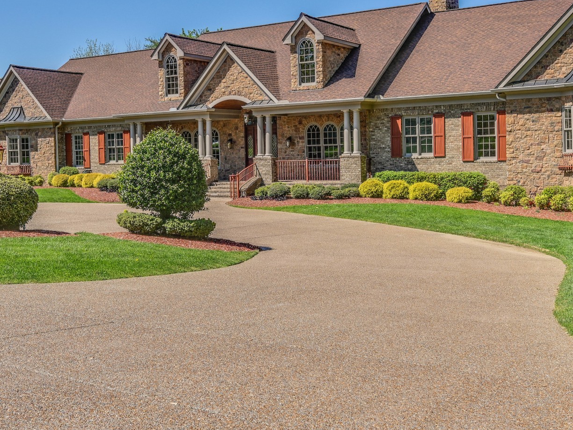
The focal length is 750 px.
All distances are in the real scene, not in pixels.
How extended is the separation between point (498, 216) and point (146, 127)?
18.4 meters

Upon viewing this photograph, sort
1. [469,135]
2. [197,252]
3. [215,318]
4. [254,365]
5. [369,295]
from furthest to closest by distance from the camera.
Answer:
[469,135]
[197,252]
[369,295]
[215,318]
[254,365]

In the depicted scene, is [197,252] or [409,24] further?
[409,24]

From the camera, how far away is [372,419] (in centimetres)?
549

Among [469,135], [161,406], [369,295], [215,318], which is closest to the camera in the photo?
[161,406]

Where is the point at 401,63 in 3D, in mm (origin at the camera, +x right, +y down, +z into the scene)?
(4508, -5947, 29106)

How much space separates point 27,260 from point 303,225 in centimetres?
930

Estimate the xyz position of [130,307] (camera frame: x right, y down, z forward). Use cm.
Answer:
(-190, 112, 909)

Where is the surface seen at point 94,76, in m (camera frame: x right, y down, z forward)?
(-10.20, -7.36, 39.00)

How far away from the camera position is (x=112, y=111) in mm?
34938

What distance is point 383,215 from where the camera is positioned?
2172 cm

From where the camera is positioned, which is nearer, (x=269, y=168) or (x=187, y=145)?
(x=187, y=145)

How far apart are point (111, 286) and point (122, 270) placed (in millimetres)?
1223

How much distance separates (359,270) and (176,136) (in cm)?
557

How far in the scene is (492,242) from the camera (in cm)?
1782

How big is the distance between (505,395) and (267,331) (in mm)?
2726

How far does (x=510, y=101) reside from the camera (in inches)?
983

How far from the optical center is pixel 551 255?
624 inches

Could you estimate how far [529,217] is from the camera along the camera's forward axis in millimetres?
21621

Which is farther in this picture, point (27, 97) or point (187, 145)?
point (27, 97)

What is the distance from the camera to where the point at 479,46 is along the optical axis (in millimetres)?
28031

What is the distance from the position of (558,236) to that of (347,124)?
11.2 metres

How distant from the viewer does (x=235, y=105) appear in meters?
31.1
